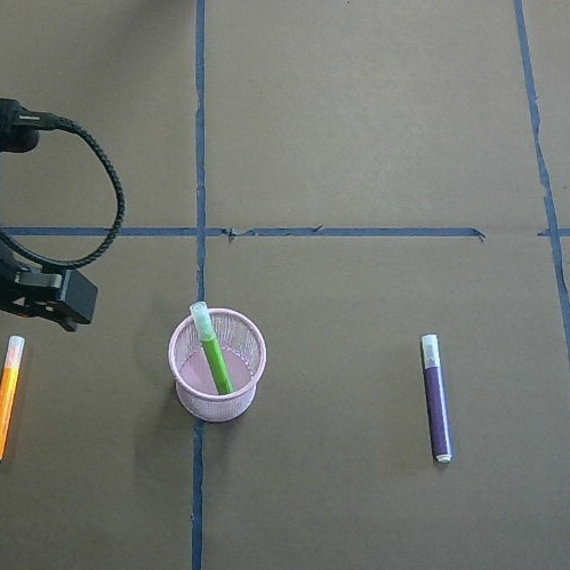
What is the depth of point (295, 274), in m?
0.884
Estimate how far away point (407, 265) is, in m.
0.888
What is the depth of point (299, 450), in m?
0.811
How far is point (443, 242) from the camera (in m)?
0.896
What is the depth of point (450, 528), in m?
0.788
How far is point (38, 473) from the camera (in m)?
0.801
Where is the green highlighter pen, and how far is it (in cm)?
(200, 314), 75.1 cm
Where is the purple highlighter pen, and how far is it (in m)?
(438, 406), 0.818 m
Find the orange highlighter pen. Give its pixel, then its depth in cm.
(14, 352), 84.1 cm
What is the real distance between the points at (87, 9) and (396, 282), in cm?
52.2
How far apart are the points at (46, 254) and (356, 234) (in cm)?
34.8
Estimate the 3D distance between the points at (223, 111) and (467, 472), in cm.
49.5
